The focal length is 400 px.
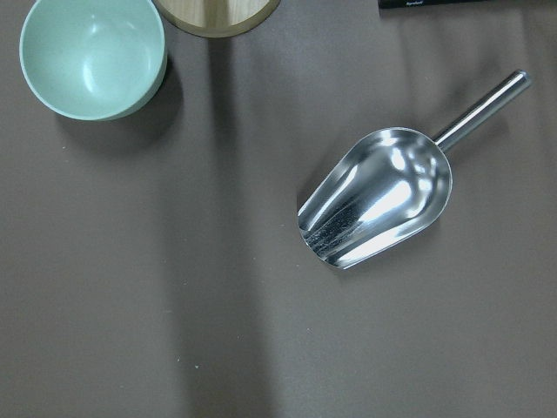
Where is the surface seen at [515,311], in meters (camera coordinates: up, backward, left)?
(-0.099, -0.384, -0.226)

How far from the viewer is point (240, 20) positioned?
0.398m

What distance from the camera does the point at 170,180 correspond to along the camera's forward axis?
0.408 metres

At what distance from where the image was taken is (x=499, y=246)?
38.7 centimetres

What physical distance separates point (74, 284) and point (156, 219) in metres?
0.107

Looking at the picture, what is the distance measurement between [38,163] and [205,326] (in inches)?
9.49

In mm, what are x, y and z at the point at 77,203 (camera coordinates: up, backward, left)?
(4, -413, 208)

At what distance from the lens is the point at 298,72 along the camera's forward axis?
403mm

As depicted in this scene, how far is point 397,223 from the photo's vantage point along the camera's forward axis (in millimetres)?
367

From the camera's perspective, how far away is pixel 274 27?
406mm

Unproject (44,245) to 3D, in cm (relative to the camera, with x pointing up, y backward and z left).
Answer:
(-3.9, -41.3, 24.1)

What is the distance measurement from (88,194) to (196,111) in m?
0.140

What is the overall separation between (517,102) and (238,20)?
28.4 cm

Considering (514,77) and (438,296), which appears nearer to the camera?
(514,77)

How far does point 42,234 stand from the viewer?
0.414 metres

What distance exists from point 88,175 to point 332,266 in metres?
0.264

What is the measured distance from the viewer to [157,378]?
1.321 ft

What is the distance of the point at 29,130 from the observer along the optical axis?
418 mm

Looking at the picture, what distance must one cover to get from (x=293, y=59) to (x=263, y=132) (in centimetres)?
7.9

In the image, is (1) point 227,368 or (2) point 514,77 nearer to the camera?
(2) point 514,77
